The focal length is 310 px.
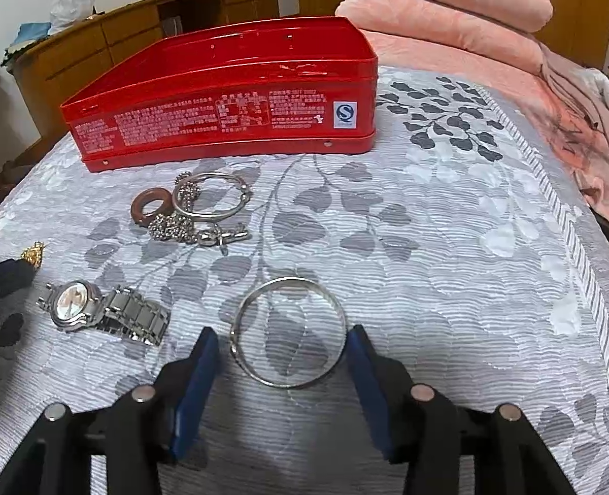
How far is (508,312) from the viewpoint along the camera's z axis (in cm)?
12.5

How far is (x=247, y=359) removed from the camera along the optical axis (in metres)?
0.120

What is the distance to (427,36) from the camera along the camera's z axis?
2.214 ft

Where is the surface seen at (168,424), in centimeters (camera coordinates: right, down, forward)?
(-3.2, 4.2, 6.0)

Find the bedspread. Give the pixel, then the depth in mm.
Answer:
[459,251], 151 mm

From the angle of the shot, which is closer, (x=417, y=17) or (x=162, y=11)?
(x=417, y=17)

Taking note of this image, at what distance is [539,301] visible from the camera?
12.7cm

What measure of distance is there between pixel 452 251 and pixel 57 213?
0.915ft

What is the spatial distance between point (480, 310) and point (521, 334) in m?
0.025

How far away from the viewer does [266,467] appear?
9.1cm

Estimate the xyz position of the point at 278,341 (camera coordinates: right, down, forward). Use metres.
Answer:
(-0.010, 0.039, 0.124)

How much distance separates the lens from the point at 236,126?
196 millimetres

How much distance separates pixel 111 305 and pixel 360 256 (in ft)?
0.388

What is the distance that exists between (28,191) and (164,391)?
300 mm

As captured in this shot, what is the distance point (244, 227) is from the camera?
16.8 cm

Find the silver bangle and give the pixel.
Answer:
[289,332]

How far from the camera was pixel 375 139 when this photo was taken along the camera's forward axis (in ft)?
0.735

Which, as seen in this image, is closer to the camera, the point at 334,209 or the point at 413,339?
the point at 413,339
